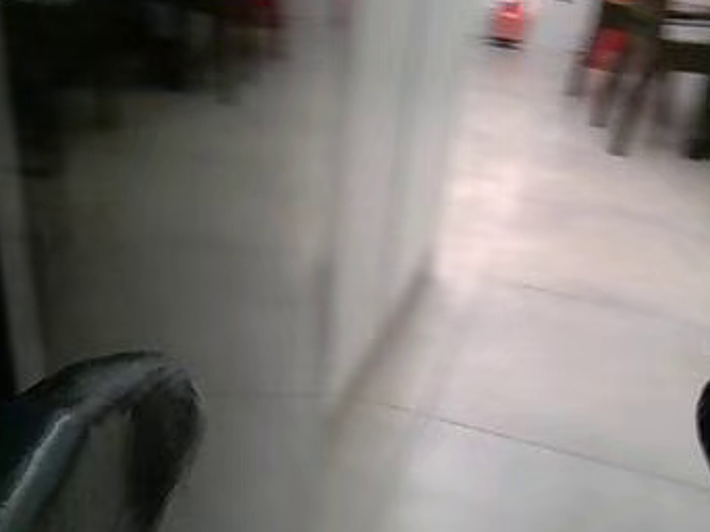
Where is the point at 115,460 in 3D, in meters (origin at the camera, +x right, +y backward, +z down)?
(-0.023, -0.080, 0.018)

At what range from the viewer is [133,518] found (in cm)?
8.9

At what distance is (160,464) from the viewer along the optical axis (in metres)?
0.095

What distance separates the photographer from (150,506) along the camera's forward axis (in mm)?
94

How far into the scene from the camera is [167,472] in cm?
9.9

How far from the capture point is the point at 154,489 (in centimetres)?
9.5

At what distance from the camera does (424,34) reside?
1119 millimetres

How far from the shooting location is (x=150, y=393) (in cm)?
8.9

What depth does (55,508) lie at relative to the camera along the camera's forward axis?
2.65 inches

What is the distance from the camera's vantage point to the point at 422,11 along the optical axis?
1.086 metres
